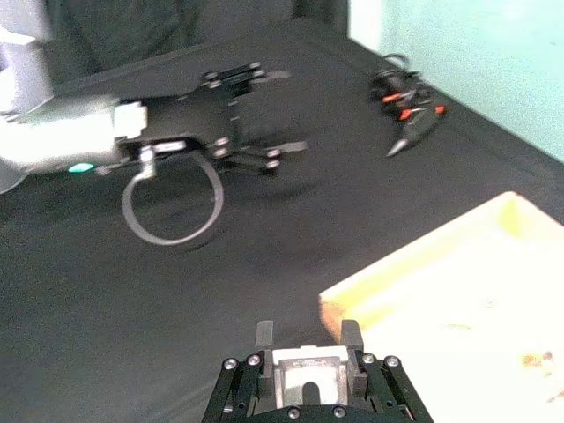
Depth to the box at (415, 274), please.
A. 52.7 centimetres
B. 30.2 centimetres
B
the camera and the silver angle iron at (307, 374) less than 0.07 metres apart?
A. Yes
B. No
B
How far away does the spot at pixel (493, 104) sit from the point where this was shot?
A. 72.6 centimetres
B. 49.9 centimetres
A
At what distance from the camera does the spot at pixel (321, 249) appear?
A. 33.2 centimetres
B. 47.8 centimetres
A
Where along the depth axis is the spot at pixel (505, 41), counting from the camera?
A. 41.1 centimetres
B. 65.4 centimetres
B
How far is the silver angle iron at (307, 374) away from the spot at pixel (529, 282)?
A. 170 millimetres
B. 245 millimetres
B
